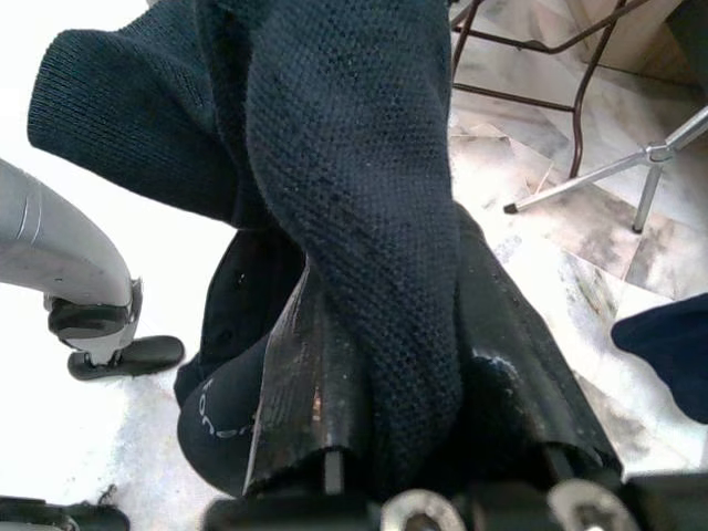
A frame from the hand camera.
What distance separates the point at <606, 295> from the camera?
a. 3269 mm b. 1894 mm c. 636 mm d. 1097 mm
d
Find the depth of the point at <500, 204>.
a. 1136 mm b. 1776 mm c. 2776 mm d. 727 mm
a
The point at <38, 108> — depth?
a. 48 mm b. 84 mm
b
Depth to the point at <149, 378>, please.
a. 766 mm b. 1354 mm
a
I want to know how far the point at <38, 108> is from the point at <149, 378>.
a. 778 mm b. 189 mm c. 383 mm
a
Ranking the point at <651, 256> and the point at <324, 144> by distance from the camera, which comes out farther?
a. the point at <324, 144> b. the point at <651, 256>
b
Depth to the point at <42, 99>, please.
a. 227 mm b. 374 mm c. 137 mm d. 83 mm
d
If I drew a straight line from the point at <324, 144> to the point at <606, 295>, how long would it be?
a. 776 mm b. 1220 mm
b
